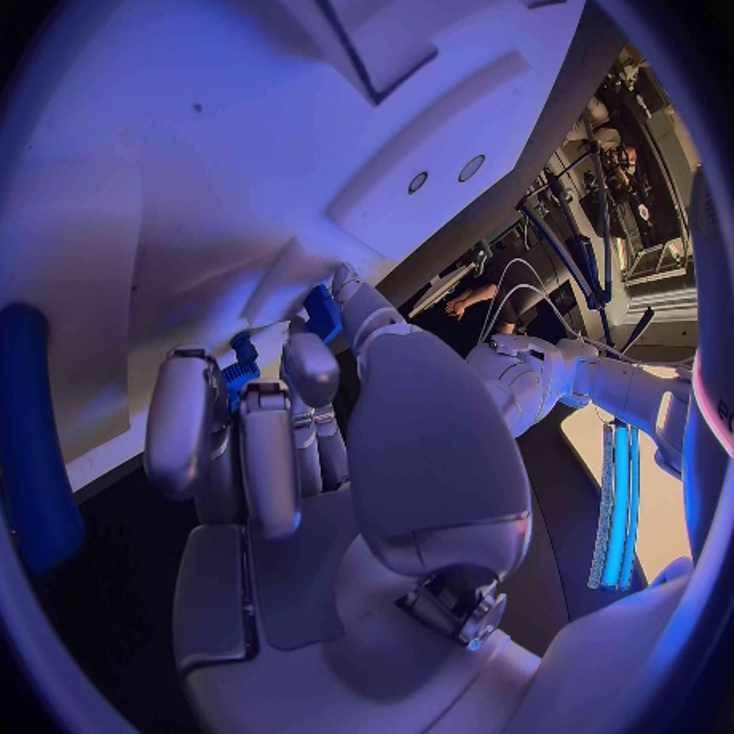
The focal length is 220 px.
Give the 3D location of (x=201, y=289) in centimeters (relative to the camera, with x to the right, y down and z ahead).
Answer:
(-6.7, -2.5, 6.9)

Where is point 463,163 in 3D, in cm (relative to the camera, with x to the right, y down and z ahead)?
(5.8, -9.6, 9.8)

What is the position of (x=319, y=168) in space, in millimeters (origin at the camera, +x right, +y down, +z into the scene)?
(-16, -58, 64)

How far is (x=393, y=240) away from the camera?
14.1 cm

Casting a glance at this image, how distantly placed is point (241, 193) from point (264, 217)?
1.4 cm

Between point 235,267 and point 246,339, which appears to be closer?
point 235,267

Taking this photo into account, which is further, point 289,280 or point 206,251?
point 289,280

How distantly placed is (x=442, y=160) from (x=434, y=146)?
0.053 ft

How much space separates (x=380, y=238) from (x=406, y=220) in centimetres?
2.1

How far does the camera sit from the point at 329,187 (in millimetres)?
74

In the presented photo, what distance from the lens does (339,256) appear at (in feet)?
0.392

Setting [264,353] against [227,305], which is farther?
[264,353]

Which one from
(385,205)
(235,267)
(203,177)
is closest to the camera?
(203,177)

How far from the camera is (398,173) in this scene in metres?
0.078

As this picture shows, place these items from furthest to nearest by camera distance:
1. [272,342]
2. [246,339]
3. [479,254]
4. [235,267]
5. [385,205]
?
[479,254] → [272,342] → [246,339] → [385,205] → [235,267]

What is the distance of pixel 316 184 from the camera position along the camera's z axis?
0.069 meters

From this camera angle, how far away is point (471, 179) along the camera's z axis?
0.124 meters

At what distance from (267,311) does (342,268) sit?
1.86 inches

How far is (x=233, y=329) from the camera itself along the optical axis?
0.365 feet

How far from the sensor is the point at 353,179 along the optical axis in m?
0.078

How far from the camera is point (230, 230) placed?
0.059 m

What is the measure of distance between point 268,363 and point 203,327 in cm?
13.2

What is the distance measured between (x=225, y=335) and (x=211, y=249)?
61mm
